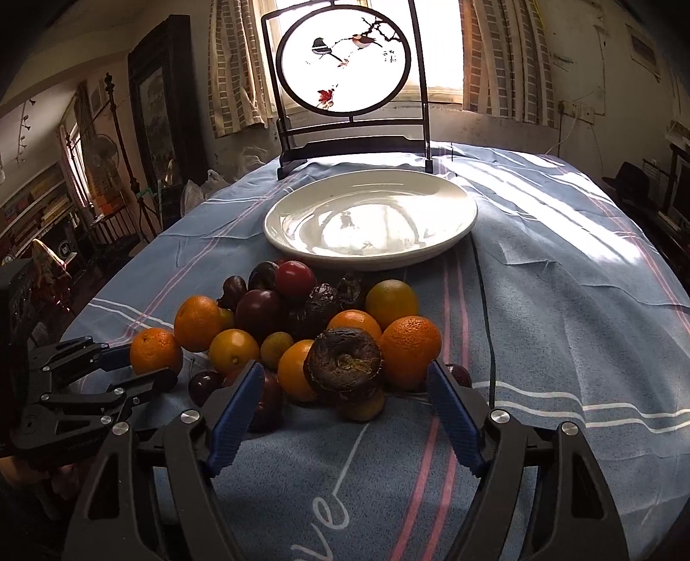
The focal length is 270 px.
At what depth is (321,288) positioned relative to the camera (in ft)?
0.618

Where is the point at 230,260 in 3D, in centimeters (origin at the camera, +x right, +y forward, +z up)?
(-14.7, 31.3, 4.3)

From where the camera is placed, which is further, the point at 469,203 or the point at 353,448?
the point at 469,203

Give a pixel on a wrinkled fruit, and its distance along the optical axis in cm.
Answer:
[343, 363], 12.8 cm

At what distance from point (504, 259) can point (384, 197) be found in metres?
0.201

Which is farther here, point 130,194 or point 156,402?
point 130,194

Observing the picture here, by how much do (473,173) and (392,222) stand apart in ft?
1.008

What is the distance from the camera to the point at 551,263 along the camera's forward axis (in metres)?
0.206

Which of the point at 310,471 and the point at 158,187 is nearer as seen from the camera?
the point at 310,471

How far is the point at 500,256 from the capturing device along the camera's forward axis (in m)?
0.245

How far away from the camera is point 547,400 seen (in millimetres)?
118

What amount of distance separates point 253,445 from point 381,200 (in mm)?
343

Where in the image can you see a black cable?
(485, 311)

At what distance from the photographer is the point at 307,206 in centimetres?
37.1

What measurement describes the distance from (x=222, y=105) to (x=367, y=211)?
1.211 metres

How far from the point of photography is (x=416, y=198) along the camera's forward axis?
1.165ft

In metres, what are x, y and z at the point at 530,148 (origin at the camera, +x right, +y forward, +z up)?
(0.861, 0.884, 0.684)

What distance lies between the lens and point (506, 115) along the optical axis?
733mm

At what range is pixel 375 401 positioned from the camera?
13.6cm
